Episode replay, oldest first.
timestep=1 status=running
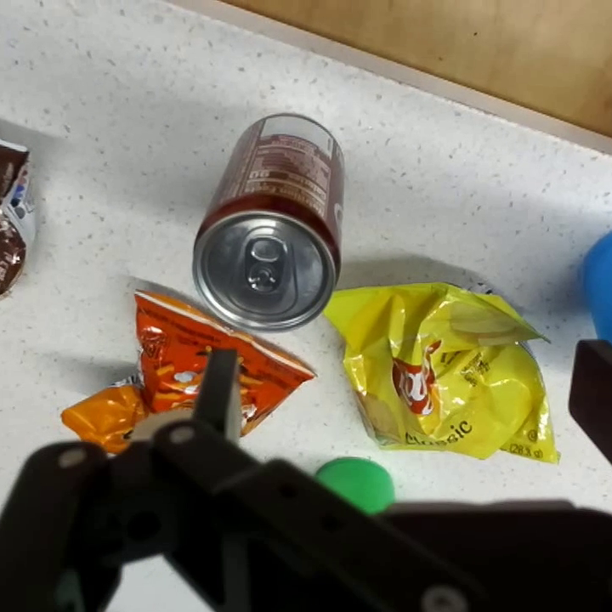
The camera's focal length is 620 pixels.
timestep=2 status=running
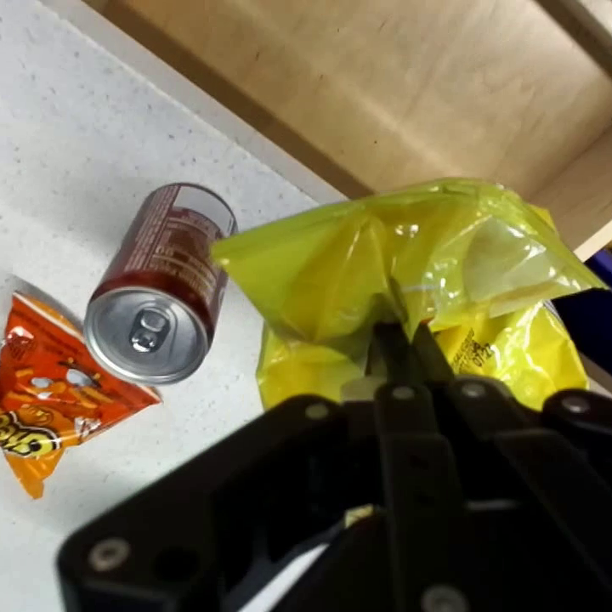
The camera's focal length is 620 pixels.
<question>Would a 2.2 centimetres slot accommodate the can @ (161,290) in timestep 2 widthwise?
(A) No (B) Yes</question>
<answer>A</answer>
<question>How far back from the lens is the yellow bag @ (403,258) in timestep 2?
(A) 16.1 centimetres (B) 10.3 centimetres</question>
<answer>A</answer>
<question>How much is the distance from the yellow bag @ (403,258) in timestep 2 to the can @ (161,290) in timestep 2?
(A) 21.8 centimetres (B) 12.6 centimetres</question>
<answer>B</answer>
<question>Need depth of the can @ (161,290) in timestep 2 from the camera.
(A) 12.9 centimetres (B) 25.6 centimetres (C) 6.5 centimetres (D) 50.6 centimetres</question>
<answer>B</answer>
